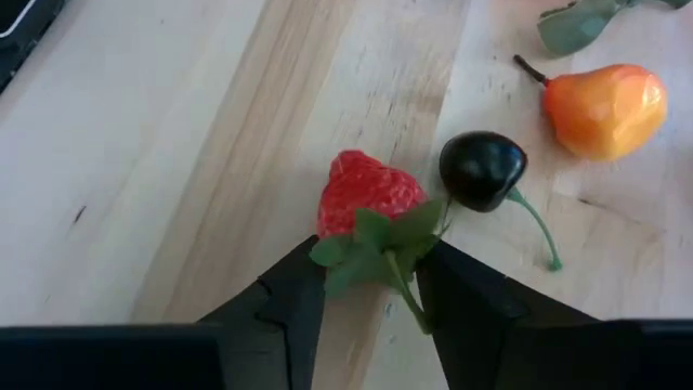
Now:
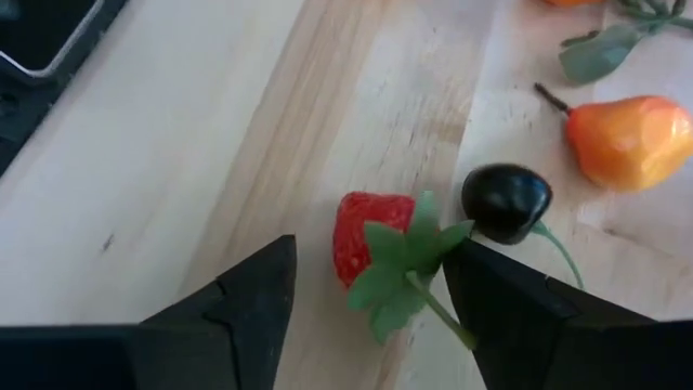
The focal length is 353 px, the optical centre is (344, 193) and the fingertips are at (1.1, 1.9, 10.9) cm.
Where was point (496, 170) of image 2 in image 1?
[474, 139]
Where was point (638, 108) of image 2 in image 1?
[611, 78]
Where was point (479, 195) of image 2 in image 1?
[456, 163]
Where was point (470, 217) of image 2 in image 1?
[447, 184]
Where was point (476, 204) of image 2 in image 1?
[453, 172]
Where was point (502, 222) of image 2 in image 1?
[478, 190]
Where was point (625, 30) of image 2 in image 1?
[603, 1]
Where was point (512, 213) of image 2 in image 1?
[488, 181]
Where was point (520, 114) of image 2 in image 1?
[498, 85]
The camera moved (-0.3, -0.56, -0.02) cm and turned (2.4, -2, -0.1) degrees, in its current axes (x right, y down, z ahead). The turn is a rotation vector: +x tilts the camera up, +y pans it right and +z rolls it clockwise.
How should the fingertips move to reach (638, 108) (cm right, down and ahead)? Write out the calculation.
In image 1: (611, 78)
Lens distortion: small, but the point shifts too little to triangulate reliably
Depth ≈ 10.7 cm
Right of the camera ≈ 9.1 cm
Down from the camera ≈ -2.6 cm
Offset = (right, down, depth) - fingertips = (9.1, -2.6, 10.7) - (1.1, 1.9, 10.9) = (8.0, -4.5, -0.2) cm
Between the fingers? no
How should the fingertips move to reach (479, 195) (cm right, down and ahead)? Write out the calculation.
In image 1: (456, 163)
Lens distortion: small
With the camera's turn undone = (456, 163) rotated by (-2.4, 2, 0.1) degrees = (469, 178)
Shift in y = 178 - 195 = -17 px
Pixels from centre = 178 - 193 = -15 px
Depth = (focal length * move down - pixels from centre * move ahead) / shift = (353 * (-0.56) - (-15) * (-0.02)) / (-17) = (-197.68 - 0.3) / (-17) = -197.98 / (-17) = 11.6 cm
Right of the camera = (x - centre x) * depth / focal length = (479 - 344) * 11.6 / 353 = 4.4 cm
Down from the camera = (y - centre y) * depth / focal length = (195 - 193) * 11.6 / 353 = 0.1 cm
Offset = (right, down, depth) - fingertips = (4.4, 0.1, 11.6) - (1.1, 1.9, 10.9) = (3.3, -1.8, 0.7) cm
Between the fingers? maybe
